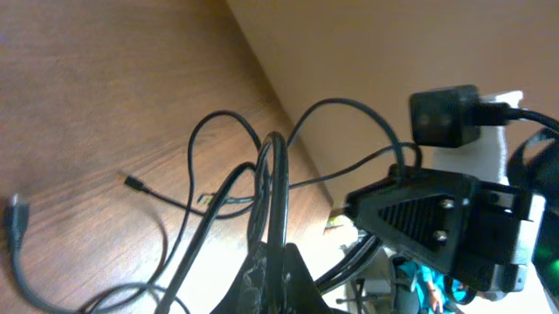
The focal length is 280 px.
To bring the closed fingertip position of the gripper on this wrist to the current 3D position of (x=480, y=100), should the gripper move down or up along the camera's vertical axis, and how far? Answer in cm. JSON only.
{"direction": "up", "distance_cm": 7.3}

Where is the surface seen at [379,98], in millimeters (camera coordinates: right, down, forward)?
(274, -164, 781)

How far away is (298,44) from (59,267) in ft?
2.423

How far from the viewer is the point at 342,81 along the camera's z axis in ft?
2.631

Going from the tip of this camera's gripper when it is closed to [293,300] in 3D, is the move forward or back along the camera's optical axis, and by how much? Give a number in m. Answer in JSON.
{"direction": "back", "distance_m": 0.035}

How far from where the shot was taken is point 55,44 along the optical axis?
0.360 metres

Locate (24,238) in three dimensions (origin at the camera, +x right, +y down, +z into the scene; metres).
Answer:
(-0.245, 0.078, 0.269)

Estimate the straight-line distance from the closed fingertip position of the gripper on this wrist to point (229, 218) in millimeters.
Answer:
427

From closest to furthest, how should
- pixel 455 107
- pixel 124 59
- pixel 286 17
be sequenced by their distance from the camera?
pixel 455 107
pixel 124 59
pixel 286 17

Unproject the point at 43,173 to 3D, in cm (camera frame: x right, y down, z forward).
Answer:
(-25.3, 1.7, 30.0)

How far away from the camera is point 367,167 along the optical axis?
34.03 inches

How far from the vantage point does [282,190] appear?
0.335 ft

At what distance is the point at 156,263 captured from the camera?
1.204 ft

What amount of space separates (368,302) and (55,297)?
119.85 inches

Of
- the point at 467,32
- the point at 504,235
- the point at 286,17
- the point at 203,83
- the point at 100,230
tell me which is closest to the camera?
the point at 504,235

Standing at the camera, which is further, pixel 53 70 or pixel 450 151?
pixel 53 70

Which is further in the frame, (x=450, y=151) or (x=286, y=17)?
(x=286, y=17)

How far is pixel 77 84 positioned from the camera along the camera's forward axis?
366 mm

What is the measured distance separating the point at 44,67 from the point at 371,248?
0.415 m

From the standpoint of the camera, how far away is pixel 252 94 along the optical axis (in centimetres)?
75.1

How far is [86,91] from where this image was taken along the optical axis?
14.65 inches

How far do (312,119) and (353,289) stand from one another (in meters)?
2.508

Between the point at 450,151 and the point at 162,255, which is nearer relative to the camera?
the point at 450,151

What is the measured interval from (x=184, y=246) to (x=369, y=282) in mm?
2931

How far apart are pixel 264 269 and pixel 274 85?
2.771ft

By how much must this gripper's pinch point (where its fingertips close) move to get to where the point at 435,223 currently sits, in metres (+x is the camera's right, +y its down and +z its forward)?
(0.102, 0.010, 0.089)

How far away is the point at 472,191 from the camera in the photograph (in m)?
0.180
